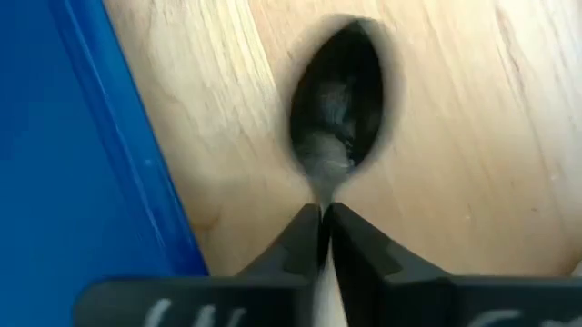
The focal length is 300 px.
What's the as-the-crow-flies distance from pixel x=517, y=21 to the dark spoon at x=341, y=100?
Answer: 6.2 cm
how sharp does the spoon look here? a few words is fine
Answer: blurry, with soft edges
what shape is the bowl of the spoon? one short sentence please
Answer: it's a pointed oval.
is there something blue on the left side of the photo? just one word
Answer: yes
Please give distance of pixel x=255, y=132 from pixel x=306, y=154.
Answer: 1.6 cm
